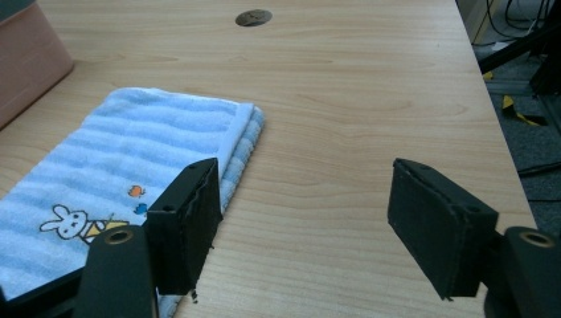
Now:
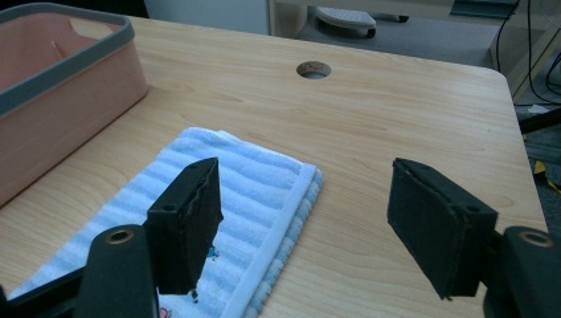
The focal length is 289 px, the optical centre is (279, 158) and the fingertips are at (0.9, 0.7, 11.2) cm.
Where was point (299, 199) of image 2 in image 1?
[236, 138]
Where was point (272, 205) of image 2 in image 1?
[208, 150]
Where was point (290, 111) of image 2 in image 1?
[229, 61]
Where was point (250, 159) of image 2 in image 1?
[183, 110]
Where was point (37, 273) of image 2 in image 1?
out of view
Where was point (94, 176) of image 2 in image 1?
[14, 159]
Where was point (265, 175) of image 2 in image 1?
[199, 123]
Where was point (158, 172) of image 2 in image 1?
[80, 140]
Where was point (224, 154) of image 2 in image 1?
[154, 109]
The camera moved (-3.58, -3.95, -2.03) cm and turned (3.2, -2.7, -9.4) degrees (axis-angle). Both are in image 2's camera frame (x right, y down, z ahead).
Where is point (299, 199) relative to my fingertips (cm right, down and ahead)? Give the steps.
Same point in image 1: (236, 138)
Lens distortion: small
With the camera's turn undone = (236, 138) rotated by (-3.2, 2.7, 9.4) degrees = (252, 149)
Shift in y = 149 - 199 = -50 px
Pixels from centre = 149 - 158 = -9 px
Depth = (focal length * move down - pixels from centre * move ahead) / shift = (289 * (-3.95) - (-9) * (-2.03)) / (-50) = (-1141.55 - 18.27) / (-50) = -1159.82 / (-50) = 23.2 cm
Right of the camera = (x - centre x) * depth / focal length = (299 - 279) * 23.2 / 289 = 1.6 cm
Down from the camera = (y - centre y) * depth / focal length = (199 - 158) * 23.2 / 289 = 3.3 cm
From the fingertips = (right, down, depth) - fingertips = (1.6, 3.3, 23.2) - (0.9, 0.7, 11.2) = (0.7, 2.6, 12.0) cm
Between the fingers? no
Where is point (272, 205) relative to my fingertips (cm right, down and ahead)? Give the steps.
Same point in image 1: (208, 150)
Lens distortion: small
With the camera's turn undone = (208, 150) rotated by (-3.2, 2.7, 9.4) degrees = (223, 156)
Shift in x = 223 - 272 = -49 px
Pixels from centre = 223 - 279 = -56 px
Depth = (focal length * move right - pixels from centre * move ahead) / shift = (289 * (-3.58) - (-56) * (-2.03)) / (-49) = (-1034.62 - 113.68) / (-49) = -1148.3 / (-49) = 23.4 cm
Right of the camera = (x - centre x) * depth / focal length = (272 - 279) * 23.4 / 289 = -0.6 cm
Down from the camera = (y - centre y) * depth / focal length = (205 - 158) * 23.4 / 289 = 3.8 cm
From the fingertips = (right, down, depth) - fingertips = (-0.6, 3.8, 23.4) - (0.9, 0.7, 11.2) = (-1.5, 3.1, 12.2) cm
Between the fingers? no
